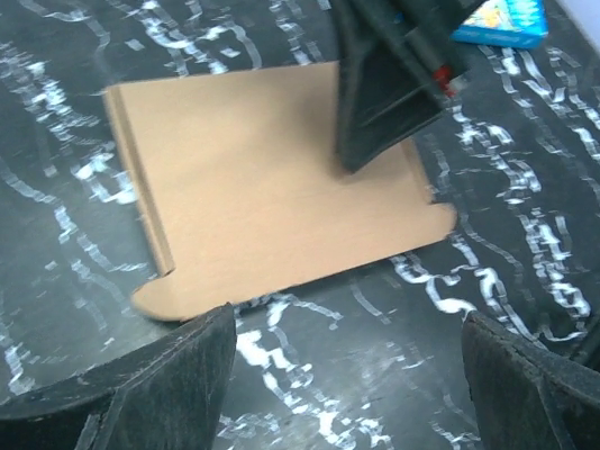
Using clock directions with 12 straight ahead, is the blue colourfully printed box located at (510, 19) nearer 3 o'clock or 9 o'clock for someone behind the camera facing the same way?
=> 3 o'clock
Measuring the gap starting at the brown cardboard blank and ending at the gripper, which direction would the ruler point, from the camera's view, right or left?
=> right
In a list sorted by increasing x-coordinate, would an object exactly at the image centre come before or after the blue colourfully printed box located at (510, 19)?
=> before
